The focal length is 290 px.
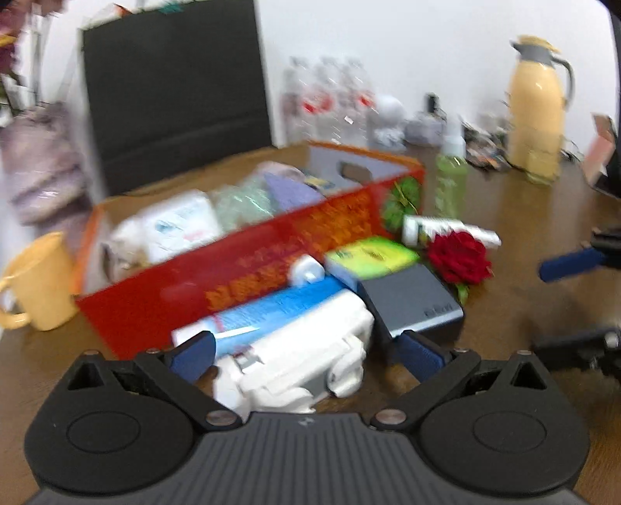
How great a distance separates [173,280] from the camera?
17.1cm

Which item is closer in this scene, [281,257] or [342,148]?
[281,257]

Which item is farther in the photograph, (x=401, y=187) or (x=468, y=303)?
(x=401, y=187)

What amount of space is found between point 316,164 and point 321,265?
24.4 cm

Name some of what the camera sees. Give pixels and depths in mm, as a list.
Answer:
- blue tube (272, 311): 190 mm
- black block (415, 303): 165 mm
- white holder (307, 357): 143 mm
- red box (233, 272): 195 mm

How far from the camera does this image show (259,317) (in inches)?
7.28

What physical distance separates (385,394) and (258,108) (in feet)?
1.243

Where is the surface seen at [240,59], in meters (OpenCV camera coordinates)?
(-0.091, -0.274, 0.315)

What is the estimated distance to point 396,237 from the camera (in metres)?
0.284

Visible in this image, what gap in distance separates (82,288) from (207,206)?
115mm

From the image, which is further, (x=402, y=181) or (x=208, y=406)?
(x=402, y=181)

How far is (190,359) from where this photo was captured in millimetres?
110

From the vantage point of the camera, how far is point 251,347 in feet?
0.509

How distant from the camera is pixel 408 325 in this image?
15.3cm

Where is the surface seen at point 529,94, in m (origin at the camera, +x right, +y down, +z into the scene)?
(0.440, -0.334, 0.376)

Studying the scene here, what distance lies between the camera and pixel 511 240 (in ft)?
0.861

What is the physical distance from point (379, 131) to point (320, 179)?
29.2cm

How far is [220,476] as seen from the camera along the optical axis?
4.1cm
